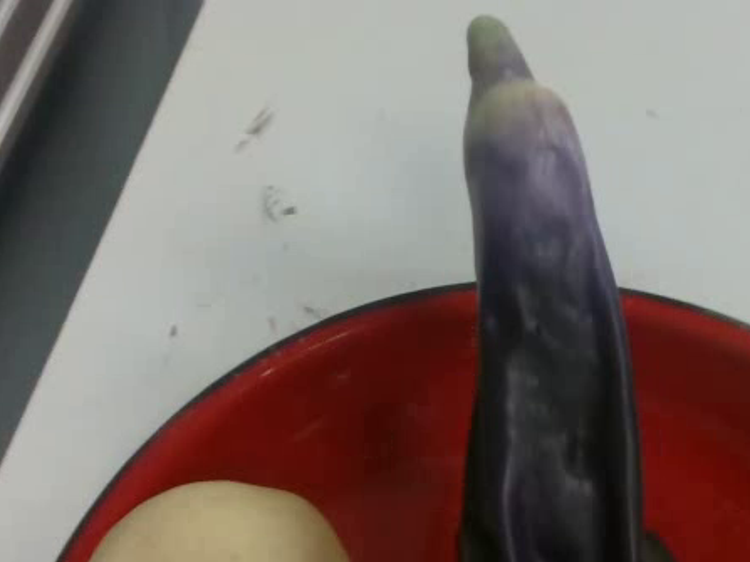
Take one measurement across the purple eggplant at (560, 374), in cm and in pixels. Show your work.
Physical span ≈ 2.4 cm
Edges: (479, 378), (630, 372)
Span in pixels = √((630 - 479)² + (378 - 372)²) = 151 px
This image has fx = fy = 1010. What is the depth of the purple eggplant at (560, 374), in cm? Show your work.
Depth = focal length × physical span / span in pixels = 1010 × 2.4 / 151 = 16.1 cm
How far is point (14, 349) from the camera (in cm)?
34.6
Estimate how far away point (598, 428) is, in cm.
16.2
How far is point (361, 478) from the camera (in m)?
0.29
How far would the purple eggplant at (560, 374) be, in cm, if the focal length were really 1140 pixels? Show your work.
Depth = focal length × physical span / span in pixels = 1140 × 2.4 / 151 = 18.1 cm
